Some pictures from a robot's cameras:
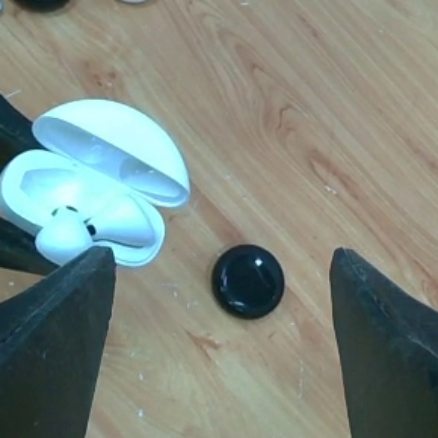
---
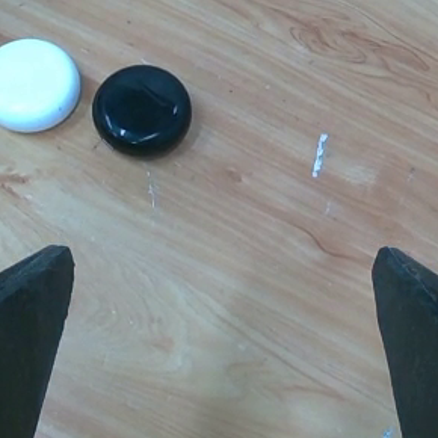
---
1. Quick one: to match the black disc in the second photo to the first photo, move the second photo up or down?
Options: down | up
down
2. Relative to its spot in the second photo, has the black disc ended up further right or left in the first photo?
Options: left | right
right
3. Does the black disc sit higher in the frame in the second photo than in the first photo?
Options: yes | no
yes
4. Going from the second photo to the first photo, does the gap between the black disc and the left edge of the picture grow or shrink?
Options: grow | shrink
grow
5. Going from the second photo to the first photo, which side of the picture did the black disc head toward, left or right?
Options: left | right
right
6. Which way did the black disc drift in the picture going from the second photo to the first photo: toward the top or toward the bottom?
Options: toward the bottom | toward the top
toward the bottom
